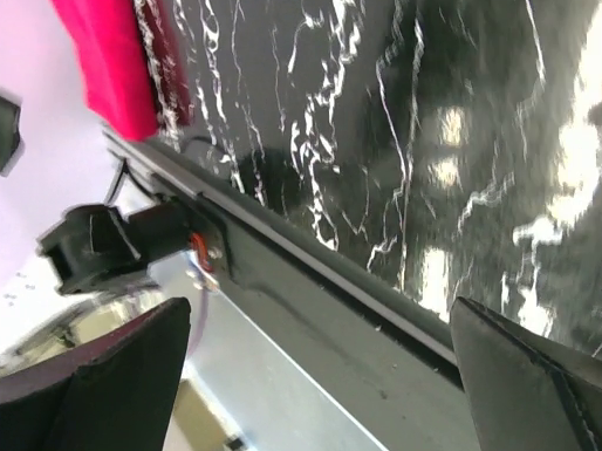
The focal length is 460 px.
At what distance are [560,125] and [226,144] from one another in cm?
29.4

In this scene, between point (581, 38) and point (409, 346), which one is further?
point (409, 346)

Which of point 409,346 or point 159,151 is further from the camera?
point 159,151

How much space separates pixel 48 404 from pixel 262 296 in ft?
1.276

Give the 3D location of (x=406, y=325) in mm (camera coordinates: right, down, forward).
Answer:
(69, 65, 291)

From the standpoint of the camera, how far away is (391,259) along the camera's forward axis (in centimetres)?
27.7

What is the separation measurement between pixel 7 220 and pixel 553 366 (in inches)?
32.71

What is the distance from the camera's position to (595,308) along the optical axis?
0.589 ft

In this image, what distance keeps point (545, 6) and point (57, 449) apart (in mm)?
188

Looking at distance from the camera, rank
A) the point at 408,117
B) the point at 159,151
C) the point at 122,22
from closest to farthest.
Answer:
the point at 408,117 < the point at 122,22 < the point at 159,151

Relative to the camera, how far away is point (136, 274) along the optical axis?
49.8 centimetres

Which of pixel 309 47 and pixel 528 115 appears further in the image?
pixel 309 47

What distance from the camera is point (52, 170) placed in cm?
74.6

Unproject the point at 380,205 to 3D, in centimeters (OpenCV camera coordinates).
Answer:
(4.7, -1.1, 26.9)

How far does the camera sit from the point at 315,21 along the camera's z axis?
25.9 cm

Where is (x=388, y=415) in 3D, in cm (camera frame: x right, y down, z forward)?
(6.7, 14.6, 34.2)

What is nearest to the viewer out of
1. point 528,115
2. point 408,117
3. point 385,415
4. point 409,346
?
point 528,115

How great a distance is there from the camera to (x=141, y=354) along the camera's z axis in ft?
0.363

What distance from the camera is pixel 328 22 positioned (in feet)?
0.821

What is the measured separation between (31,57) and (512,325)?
74.8 centimetres

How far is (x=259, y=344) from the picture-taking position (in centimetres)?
52.7

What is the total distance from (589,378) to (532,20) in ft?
0.447

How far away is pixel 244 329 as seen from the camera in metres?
0.550
